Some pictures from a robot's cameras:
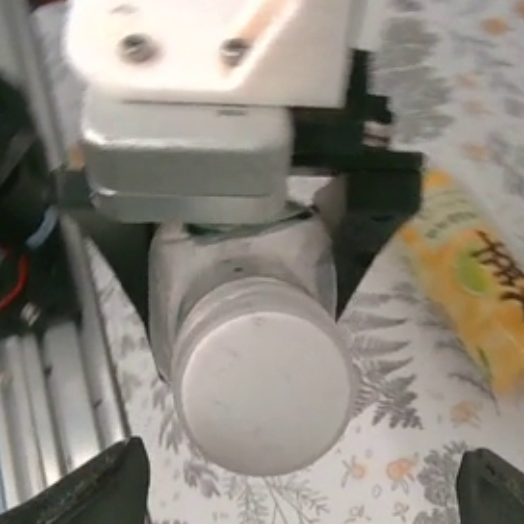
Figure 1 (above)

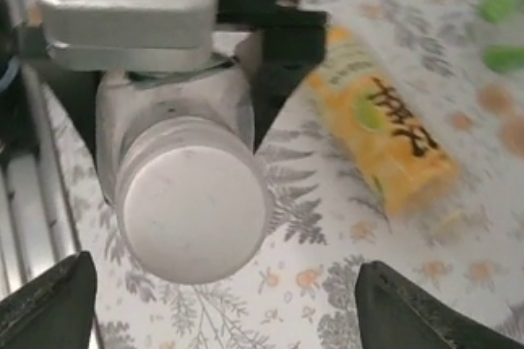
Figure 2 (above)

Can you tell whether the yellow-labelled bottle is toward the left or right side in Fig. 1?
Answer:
right
